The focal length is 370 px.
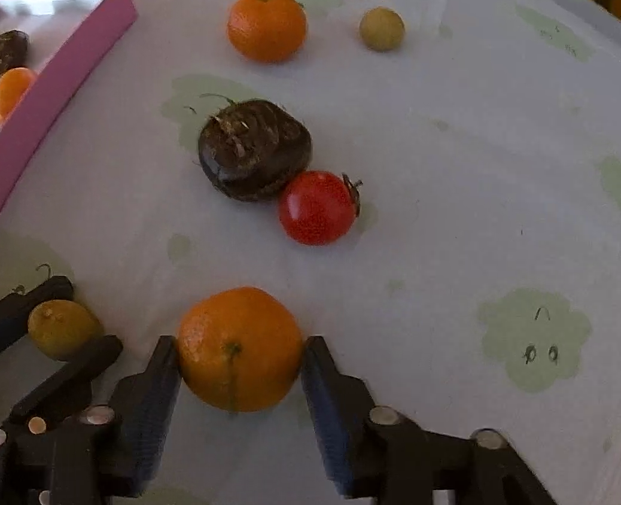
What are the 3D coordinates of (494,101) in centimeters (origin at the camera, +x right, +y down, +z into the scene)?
(10.1, -7.8, 16.6)

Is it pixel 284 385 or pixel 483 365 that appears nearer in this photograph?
pixel 284 385

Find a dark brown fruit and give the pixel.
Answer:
(255, 148)

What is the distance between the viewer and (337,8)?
0.598 ft

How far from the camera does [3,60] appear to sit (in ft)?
0.483

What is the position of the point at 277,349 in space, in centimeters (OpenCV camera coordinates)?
(-0.8, 2.7, 9.8)

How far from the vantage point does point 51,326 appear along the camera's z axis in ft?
0.361

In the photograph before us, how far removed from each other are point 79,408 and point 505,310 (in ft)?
0.575

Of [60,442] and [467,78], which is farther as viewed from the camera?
[467,78]

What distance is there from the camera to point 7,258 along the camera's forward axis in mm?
138

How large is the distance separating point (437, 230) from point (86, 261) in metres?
0.152

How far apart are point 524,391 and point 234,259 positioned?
0.136 m

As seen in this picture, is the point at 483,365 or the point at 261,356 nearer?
the point at 261,356

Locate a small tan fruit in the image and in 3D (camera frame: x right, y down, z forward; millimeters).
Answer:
(380, 29), at (41, -112, 161)

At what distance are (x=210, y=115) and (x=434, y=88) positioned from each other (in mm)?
113

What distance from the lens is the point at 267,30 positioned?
14.7 centimetres

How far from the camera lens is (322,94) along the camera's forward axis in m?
0.164

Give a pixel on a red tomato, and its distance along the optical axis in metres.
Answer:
(317, 208), 0.129 metres

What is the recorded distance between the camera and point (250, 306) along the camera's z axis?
0.332ft

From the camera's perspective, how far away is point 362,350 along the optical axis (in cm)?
13.4
